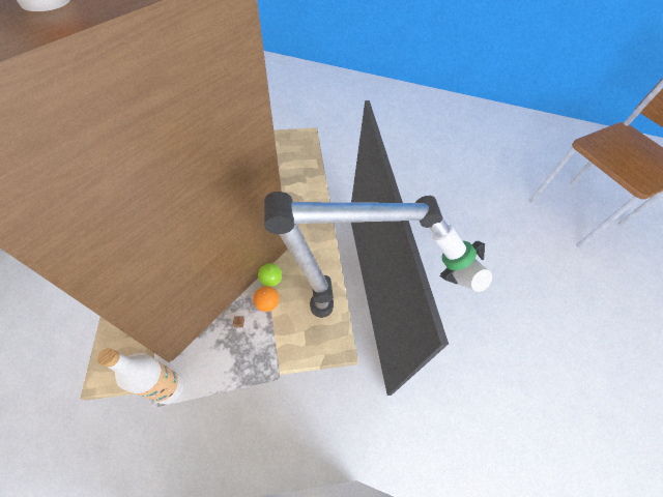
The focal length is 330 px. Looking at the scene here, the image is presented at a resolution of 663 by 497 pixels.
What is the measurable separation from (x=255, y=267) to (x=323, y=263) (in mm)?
219

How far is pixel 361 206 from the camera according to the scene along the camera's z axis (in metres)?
0.677

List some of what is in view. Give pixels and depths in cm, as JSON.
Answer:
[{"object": "bottle", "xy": [143, 376], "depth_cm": 68.0}, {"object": "cup", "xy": [473, 276], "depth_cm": 86.4}]

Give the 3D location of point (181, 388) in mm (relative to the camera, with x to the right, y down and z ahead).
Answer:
(-381, 357, 849)

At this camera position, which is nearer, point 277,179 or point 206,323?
point 277,179

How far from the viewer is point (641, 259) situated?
191.8cm

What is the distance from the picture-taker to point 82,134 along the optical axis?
16.36 inches

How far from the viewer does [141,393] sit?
28.18 inches

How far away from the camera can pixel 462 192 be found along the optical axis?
2148 millimetres

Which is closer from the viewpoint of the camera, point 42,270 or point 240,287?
point 42,270

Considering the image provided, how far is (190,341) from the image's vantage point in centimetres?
91.0

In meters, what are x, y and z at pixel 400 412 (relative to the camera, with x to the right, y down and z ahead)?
(0.296, 0.706, 1.435)

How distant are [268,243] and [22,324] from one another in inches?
57.59

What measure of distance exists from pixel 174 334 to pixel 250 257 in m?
0.270

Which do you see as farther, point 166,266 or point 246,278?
point 246,278

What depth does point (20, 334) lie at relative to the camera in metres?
1.550

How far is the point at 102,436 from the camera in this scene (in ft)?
4.413

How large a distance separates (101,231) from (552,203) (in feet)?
7.886
